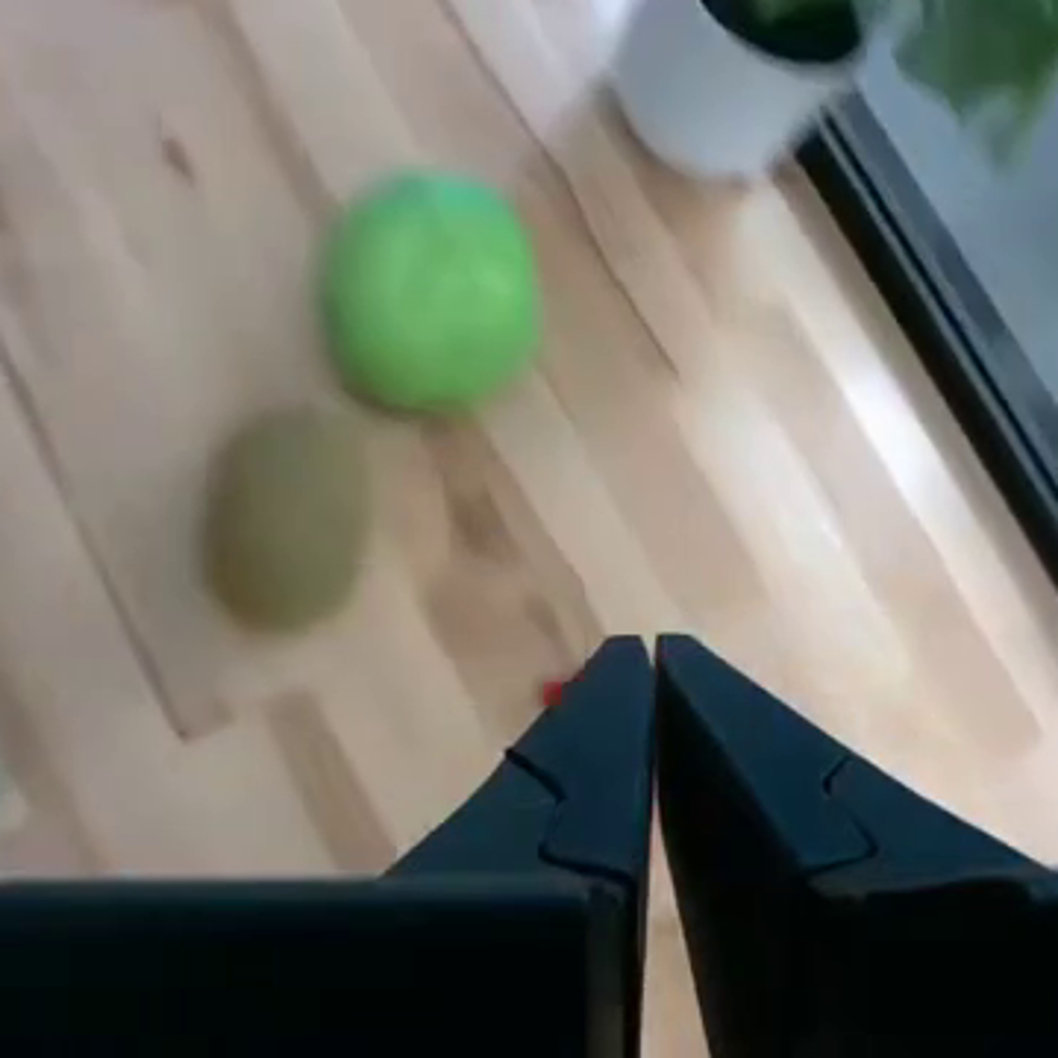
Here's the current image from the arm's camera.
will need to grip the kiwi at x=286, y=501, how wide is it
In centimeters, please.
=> Around 4.8 cm across.
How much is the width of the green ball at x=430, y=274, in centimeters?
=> The green ball at x=430, y=274: about 6.9 cm.
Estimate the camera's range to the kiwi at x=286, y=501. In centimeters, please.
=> It's roughly 28.5 cm from the lens.
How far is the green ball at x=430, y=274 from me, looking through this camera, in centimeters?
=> That's 29.7 cm.
